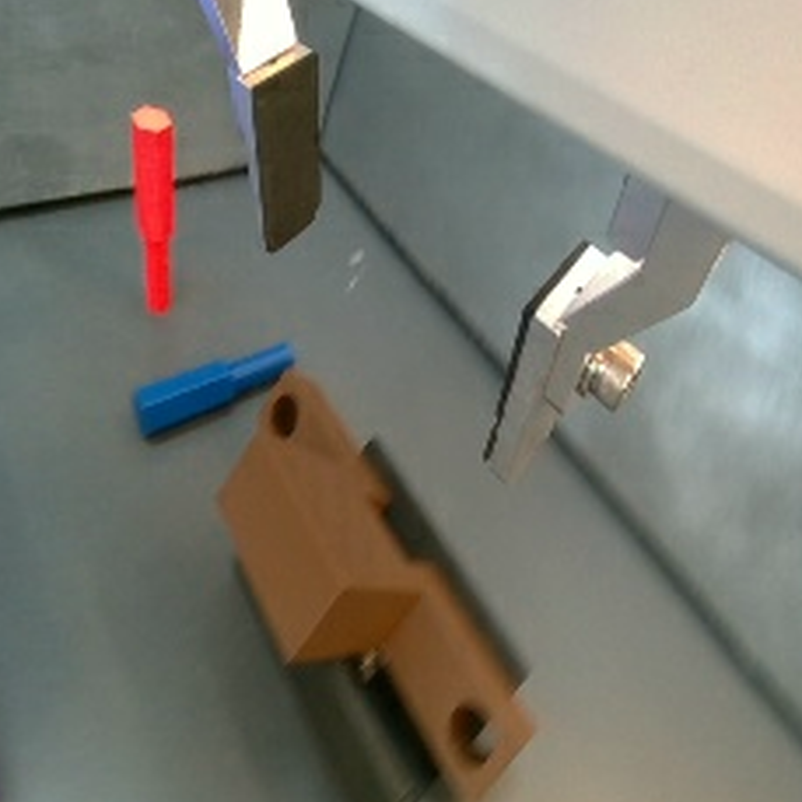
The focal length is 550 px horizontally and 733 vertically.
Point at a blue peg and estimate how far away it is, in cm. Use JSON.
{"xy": [211, 393], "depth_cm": 32.6}
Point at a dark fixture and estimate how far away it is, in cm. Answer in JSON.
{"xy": [365, 744], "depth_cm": 20.3}
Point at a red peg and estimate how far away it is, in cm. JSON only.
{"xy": [155, 208], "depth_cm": 33.0}
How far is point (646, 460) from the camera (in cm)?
35.7
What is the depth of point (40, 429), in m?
0.306
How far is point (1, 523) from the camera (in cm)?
27.1
